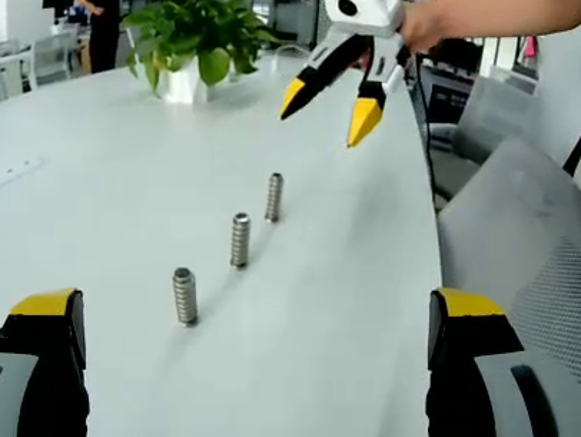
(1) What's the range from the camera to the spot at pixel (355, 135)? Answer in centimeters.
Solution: 27.2 centimeters.
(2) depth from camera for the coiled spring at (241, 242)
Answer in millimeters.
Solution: 265 millimeters.
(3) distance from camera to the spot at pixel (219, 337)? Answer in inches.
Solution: 8.6 inches.
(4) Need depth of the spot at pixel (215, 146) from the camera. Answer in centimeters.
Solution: 49.4 centimeters.
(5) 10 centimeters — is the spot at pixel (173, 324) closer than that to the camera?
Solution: No.
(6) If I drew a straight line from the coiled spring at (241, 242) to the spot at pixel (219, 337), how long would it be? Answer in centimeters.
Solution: 8.6 centimeters.
